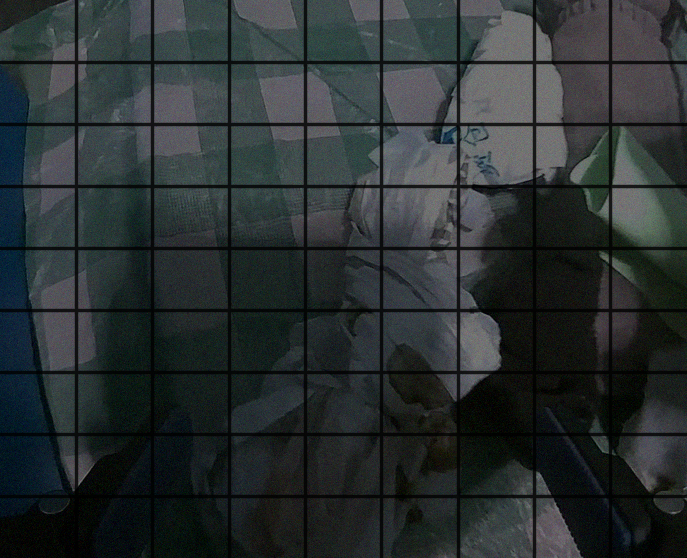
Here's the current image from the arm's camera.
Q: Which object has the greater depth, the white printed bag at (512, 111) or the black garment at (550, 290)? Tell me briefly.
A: My answer is the white printed bag.
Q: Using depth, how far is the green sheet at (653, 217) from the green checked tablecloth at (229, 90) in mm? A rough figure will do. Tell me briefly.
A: It's about 174 millimetres.
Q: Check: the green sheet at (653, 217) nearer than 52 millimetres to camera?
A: No.
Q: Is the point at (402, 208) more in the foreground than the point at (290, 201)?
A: Yes.
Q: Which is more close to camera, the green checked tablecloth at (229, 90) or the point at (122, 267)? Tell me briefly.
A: I'd say the point at (122, 267).
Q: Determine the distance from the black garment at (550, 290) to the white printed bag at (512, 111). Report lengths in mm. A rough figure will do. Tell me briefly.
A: roughly 76 millimetres
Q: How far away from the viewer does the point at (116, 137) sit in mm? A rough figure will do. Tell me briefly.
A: Its depth is about 168 millimetres.
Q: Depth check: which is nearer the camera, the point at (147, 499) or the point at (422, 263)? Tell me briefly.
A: The point at (147, 499).
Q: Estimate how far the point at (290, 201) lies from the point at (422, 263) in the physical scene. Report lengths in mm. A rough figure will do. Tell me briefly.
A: That's roughly 61 millimetres.
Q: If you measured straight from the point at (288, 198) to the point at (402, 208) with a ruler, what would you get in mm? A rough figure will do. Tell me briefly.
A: Looks like 52 millimetres.
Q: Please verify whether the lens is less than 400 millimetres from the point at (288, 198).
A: Yes.
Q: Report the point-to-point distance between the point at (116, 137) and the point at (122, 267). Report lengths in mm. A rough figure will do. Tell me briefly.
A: About 57 millimetres apart.
